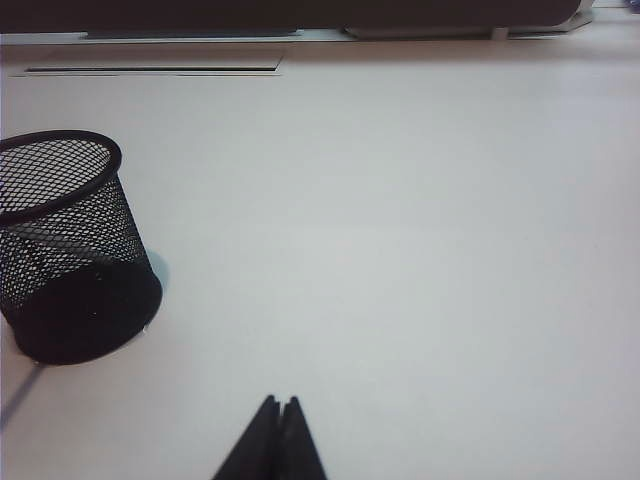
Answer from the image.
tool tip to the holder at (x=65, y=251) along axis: 13 centimeters
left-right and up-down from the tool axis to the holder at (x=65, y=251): 13 centimeters left, 4 centimeters down
